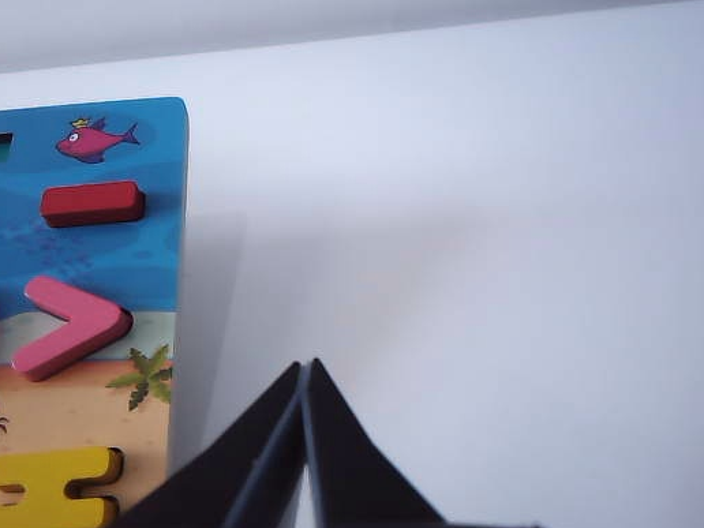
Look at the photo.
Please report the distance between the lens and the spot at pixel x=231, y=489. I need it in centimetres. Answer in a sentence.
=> The distance between the lens and the spot at pixel x=231, y=489 is 7.4 centimeters.
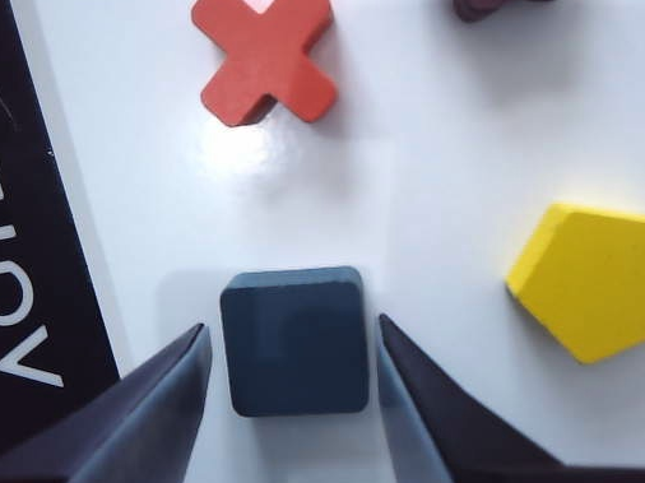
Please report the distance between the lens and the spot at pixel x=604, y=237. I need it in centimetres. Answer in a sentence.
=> The distance between the lens and the spot at pixel x=604, y=237 is 12.2 centimeters.
